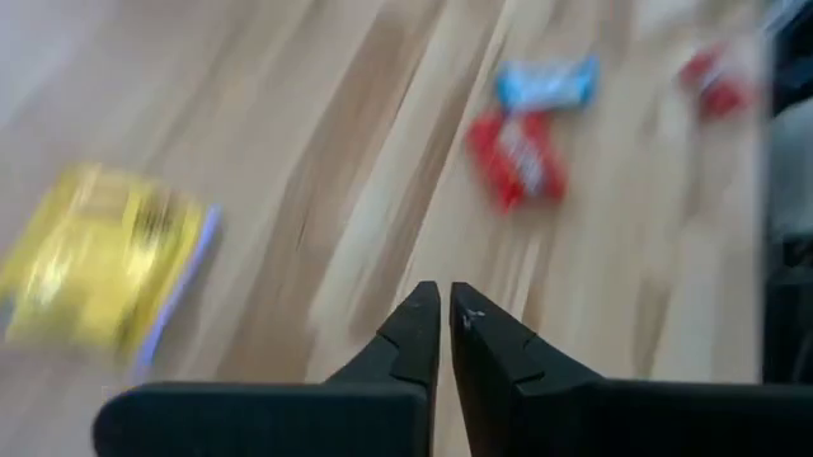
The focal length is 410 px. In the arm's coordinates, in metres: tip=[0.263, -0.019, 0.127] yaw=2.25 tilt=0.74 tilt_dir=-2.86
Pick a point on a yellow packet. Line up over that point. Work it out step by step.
Yellow packet: at (103, 262)
Spot straight below the gripper: (346, 340)
Error right in the picture: about -0.122 m
Error up in the picture: about 0.033 m
Picture right, in the arm's axes = (cos(yaw), sin(yaw)) = (cos(2.25), sin(2.25)) = (-0.628, 0.778)
Picture up, in the arm's axes = (-sin(yaw), cos(yaw)) = (-0.778, -0.628)
Move = error right * picture right + error up * picture up = -0.122 * (-0.628, 0.778) + 0.033 * (-0.778, -0.628) = (0.051, -0.116) m
Goal = tip + move = (0.263, -0.019) + (0.051, -0.116) = (0.314, -0.135) m
Distance to move = sqrt(0.051^2 + (-0.116)^2) = 0.127 m
Lined up already (within 0.02 m)? 0.127 >= 0.02, so no
